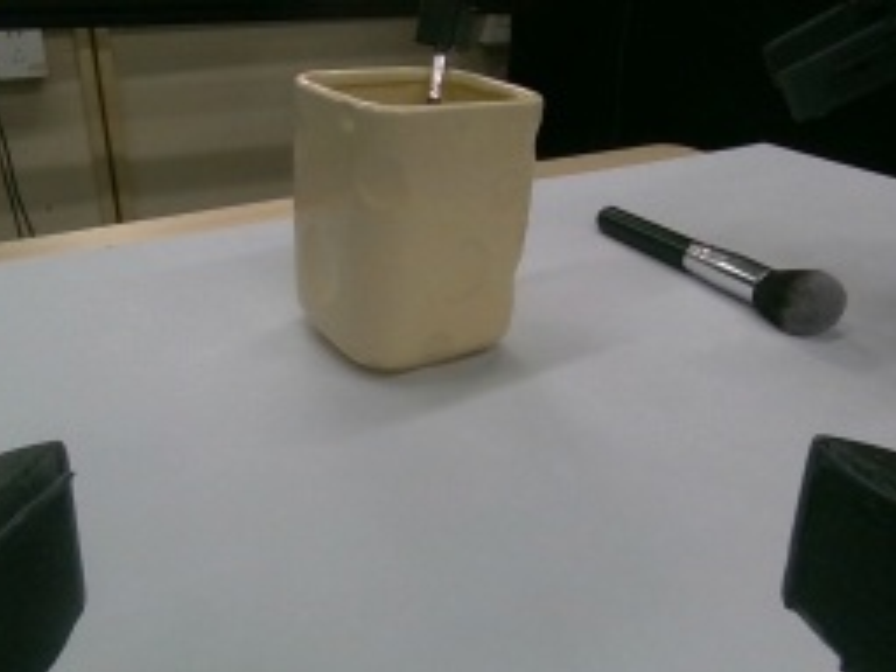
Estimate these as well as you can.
Query: How long would the cream square cup at 411,166 be if I held it up to a ruler? [m] Just the number.
Result: 0.134
Query: narrower than 0.041 m, the cream square cup at 411,166?
Result: No
Query: Could you tell me how far apart the brush handle at 642,236 and the black makeup brush at 796,295 really are? [m] Just the number.
Result: 0.109
Query: Of the two, the brush handle at 642,236 and the cream square cup at 411,166, which one is farther back?
Result: brush handle
